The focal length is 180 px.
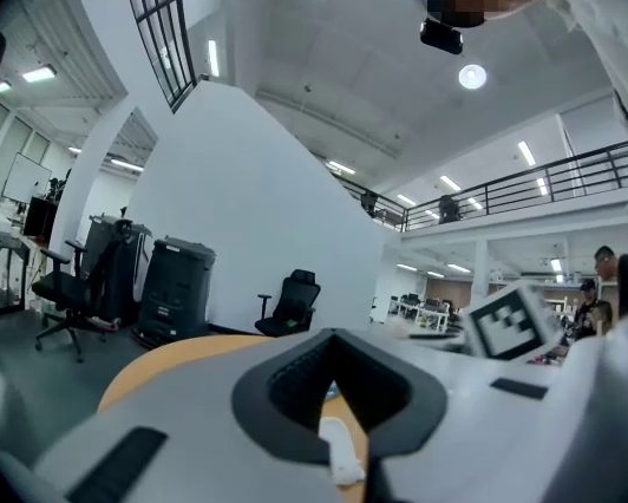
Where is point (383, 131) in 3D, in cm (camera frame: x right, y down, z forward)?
(217.9, -394.4, 482.4)

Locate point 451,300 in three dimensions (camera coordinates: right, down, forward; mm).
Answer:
(6035, 2288, 6430)

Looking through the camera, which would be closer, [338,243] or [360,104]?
[338,243]

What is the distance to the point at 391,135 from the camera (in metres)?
4.841

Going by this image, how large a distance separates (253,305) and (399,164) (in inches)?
242.91

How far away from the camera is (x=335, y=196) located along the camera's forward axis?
2588 millimetres

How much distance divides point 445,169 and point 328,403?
24.335 ft

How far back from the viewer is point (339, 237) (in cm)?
258.6

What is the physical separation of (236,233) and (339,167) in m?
6.068

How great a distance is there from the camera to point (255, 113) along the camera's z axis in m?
2.208

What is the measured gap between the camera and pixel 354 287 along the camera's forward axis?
2644mm

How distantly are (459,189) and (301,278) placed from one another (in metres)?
7.433

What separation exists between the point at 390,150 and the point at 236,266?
6262 mm

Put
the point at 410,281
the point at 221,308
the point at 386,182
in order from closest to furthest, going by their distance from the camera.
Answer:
the point at 221,308 < the point at 386,182 < the point at 410,281

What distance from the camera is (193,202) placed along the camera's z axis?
6.530 ft

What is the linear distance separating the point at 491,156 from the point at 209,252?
7.553 meters

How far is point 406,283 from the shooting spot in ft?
23.959

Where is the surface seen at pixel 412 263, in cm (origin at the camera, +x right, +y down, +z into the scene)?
(411.2, 56.0, 676.6)

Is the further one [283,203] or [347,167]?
[347,167]

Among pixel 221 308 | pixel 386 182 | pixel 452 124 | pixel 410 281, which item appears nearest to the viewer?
pixel 221 308

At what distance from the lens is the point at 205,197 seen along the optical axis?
204.0 cm

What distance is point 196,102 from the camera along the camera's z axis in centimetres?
193.2

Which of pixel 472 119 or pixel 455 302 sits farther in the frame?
pixel 455 302
